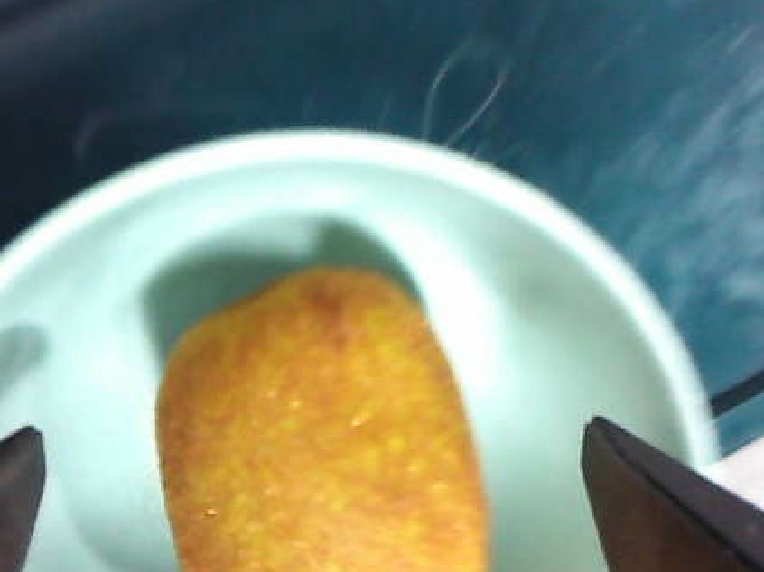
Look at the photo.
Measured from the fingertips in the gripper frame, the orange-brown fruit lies 0 centimeters right, 1 centimeter down and 0 centimeters forward.
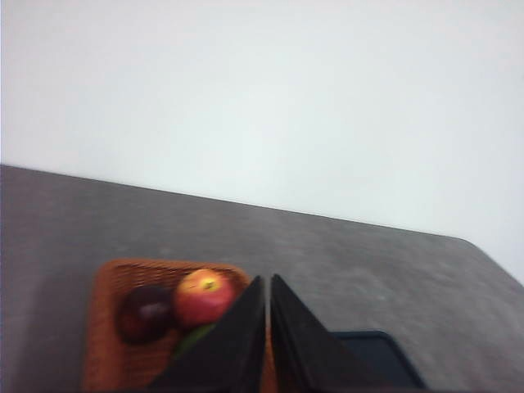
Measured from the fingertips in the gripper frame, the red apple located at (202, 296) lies 8 centimeters left, 19 centimeters down and 26 centimeters forward.
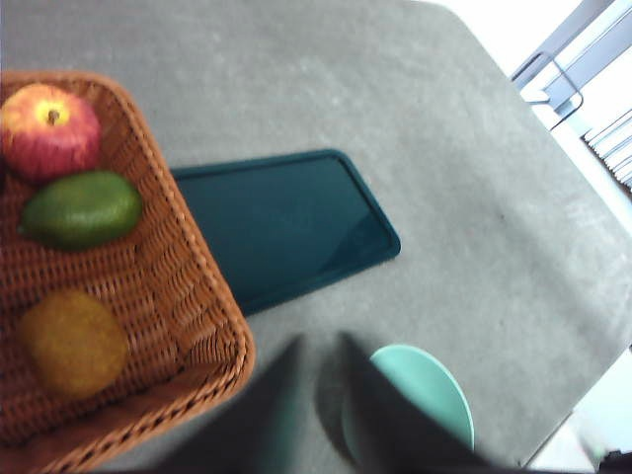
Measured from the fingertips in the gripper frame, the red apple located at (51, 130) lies 19 centimeters left, 3 centimeters up and 22 centimeters forward.
